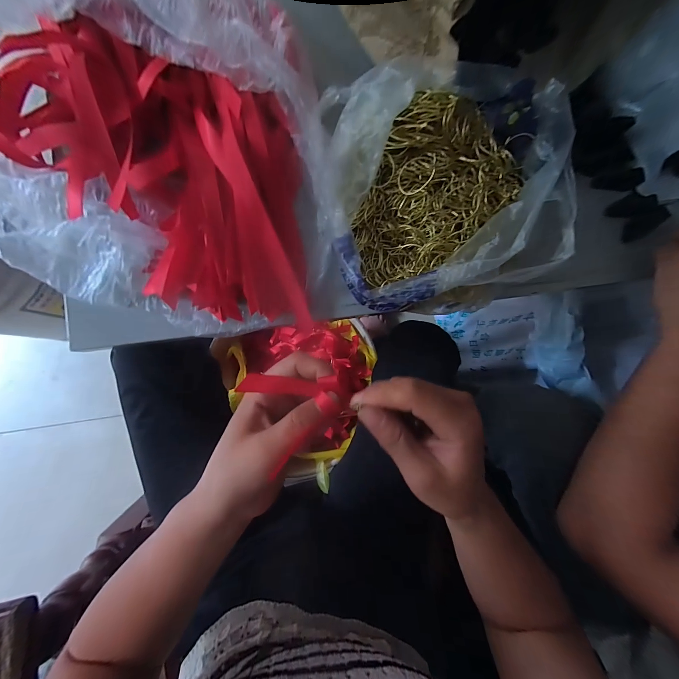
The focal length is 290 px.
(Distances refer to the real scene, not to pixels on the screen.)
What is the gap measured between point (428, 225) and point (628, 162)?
0.289 meters

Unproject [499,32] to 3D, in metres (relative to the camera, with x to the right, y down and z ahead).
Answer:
(0.181, -0.346, 0.323)

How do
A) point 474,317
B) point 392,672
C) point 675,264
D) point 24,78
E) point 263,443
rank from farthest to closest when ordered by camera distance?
1. point 474,317
2. point 675,264
3. point 24,78
4. point 392,672
5. point 263,443

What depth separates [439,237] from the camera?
0.862ft

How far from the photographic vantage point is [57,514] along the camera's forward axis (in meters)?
0.788

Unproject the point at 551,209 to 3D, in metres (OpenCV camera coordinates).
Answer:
(0.194, -0.118, 0.262)

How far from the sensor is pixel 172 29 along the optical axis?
22.3 centimetres

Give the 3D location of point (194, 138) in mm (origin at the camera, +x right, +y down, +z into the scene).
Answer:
(-127, -176, 251)

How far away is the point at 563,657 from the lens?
221 mm

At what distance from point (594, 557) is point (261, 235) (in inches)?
18.98

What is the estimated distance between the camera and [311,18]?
331 mm

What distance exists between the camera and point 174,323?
263mm

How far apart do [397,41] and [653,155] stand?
0.309 meters

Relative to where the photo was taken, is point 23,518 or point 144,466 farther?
point 23,518

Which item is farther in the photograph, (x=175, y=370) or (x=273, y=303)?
(x=175, y=370)

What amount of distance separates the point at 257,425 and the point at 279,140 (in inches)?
10.08

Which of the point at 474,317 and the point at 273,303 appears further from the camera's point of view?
the point at 474,317

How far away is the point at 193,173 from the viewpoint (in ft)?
0.806

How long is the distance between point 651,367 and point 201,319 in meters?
0.450

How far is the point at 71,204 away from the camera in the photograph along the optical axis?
23.9cm

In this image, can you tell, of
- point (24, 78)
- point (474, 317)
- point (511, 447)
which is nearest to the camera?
point (24, 78)

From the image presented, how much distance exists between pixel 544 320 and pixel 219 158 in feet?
1.727

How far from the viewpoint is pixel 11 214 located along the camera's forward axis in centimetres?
24.6
